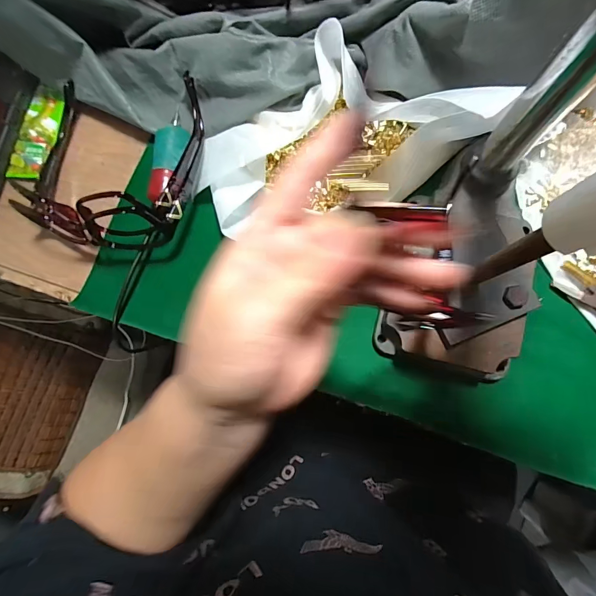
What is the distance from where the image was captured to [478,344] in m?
0.272

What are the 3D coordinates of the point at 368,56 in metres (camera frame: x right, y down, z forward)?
(0.061, -0.206, 0.290)

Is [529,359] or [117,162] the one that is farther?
[117,162]

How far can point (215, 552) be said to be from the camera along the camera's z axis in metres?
0.222

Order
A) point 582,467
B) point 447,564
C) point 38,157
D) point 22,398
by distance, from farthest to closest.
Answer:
point 22,398
point 38,157
point 582,467
point 447,564

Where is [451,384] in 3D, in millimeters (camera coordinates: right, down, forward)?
(134, 75, 296)

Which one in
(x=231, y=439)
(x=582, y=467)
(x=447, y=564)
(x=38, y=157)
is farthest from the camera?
(x=38, y=157)

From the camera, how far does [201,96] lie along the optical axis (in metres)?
0.322

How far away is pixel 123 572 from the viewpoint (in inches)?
8.45

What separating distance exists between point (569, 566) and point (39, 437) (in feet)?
3.616

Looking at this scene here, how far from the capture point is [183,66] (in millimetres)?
318

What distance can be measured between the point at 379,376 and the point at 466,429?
84 millimetres

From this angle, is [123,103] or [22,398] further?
[22,398]

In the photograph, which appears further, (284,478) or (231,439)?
(284,478)

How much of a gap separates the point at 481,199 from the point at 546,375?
0.162 meters

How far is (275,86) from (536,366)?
0.327 metres

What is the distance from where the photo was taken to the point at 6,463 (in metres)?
0.741

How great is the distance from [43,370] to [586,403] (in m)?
0.904

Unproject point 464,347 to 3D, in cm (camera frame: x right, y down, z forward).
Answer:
(13.3, 3.9, 27.2)

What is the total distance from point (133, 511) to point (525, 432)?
29.5 centimetres

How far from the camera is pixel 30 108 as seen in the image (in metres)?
0.367

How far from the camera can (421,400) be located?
0.957ft

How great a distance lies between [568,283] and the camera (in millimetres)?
293
